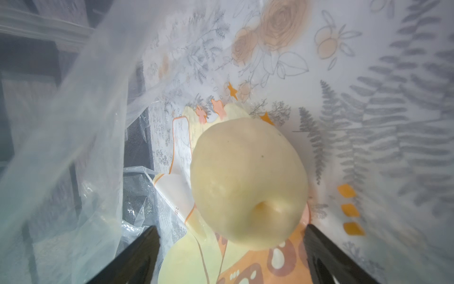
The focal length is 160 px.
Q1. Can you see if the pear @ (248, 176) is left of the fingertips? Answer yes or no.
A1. no

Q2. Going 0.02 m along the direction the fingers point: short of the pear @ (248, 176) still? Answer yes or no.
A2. no

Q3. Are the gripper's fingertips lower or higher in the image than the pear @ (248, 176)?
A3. lower

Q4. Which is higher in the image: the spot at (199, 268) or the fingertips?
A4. the fingertips

